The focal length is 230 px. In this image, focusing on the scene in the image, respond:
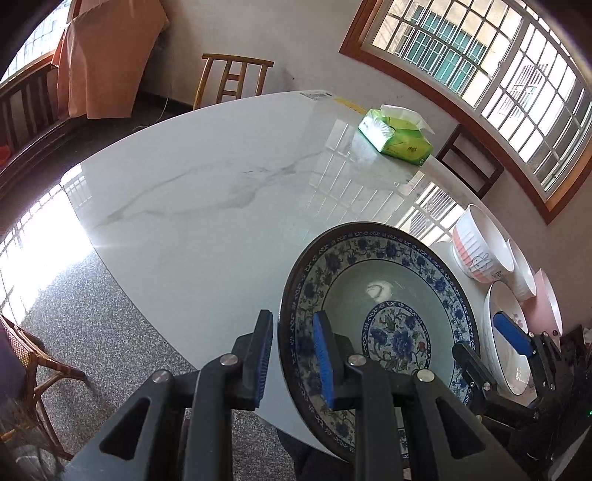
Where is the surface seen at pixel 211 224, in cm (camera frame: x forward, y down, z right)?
(17.4, -2.5, -6.5)

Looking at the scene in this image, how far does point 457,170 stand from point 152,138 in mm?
1256

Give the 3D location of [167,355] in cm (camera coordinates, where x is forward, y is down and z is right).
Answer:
(66.1, 35.5, -44.0)

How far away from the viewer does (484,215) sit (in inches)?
9.89

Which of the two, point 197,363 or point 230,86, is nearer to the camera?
point 197,363

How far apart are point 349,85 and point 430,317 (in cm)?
118.5

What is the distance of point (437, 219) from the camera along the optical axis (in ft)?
0.980

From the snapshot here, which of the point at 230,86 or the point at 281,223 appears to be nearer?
the point at 281,223

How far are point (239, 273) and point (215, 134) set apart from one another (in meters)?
0.204

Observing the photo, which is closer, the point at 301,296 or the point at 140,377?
the point at 301,296

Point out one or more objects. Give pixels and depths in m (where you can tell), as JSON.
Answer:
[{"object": "marble table", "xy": [204, 204], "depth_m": 0.184}, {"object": "rattan chair", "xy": [33, 363]}, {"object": "rabbit bowl", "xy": [477, 241], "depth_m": 0.203}, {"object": "green tissue pack", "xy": [396, 137], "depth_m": 0.336}, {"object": "large blue-and-white floral plate", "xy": [389, 289], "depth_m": 0.175}, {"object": "pink flower", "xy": [518, 308]}]

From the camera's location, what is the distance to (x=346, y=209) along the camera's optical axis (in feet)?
0.766

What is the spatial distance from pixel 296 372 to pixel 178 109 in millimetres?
2098

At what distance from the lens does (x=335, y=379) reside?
0.072m

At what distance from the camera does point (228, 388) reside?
66mm

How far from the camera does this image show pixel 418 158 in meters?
0.380

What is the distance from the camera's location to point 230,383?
6.9 cm

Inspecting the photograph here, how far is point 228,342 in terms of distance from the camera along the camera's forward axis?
0.130m
